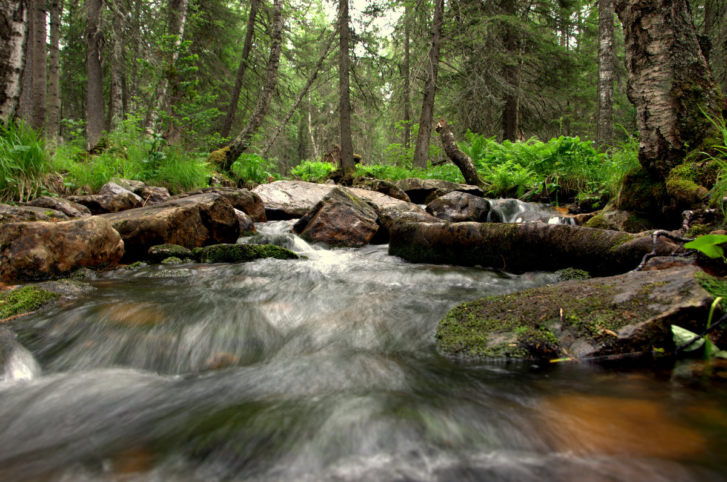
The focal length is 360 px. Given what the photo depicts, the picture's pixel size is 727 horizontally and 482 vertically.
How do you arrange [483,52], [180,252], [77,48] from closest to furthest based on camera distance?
[180,252]
[483,52]
[77,48]

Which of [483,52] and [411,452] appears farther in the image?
[483,52]

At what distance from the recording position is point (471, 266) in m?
4.60

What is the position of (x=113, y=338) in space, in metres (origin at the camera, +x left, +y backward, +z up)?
(1.77, -2.55, -0.69)

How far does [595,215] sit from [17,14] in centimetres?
936

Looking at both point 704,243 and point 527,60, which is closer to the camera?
point 704,243

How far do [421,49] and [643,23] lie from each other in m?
11.9

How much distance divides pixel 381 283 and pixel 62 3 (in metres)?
18.7

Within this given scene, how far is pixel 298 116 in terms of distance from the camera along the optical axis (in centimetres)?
2408

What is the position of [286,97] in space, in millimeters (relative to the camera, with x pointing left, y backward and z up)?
(3442, -16141, 6463)

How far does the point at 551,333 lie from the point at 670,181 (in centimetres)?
295

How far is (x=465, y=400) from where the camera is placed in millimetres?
1669

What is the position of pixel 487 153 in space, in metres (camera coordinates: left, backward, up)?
(-3.93, -11.35, 2.77)

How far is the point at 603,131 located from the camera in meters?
9.97

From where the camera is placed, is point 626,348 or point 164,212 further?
point 164,212

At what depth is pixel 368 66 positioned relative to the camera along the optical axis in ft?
48.9

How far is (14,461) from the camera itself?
4.72 feet

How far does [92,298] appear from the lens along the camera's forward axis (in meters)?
3.27

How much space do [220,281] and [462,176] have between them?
29.6ft

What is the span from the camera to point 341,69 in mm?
13258

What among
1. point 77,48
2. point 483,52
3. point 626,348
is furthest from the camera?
point 77,48

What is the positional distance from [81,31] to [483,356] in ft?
69.3

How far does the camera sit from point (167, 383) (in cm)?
212
